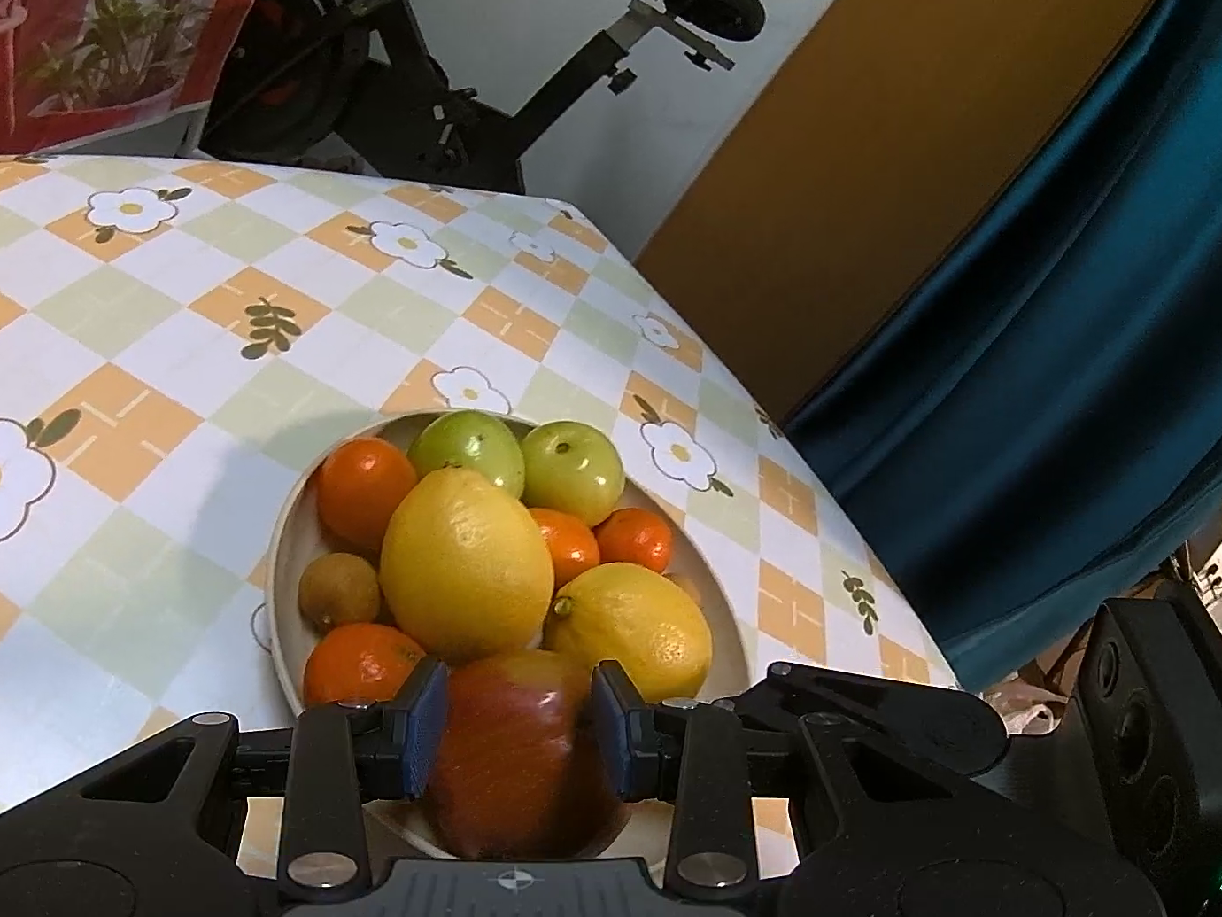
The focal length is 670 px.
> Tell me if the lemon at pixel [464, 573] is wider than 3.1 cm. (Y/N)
Y
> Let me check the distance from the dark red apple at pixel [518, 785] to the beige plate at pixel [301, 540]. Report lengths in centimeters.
11.3 cm
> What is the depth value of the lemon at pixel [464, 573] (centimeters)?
19.2 cm
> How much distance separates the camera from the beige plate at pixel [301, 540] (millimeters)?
214 mm
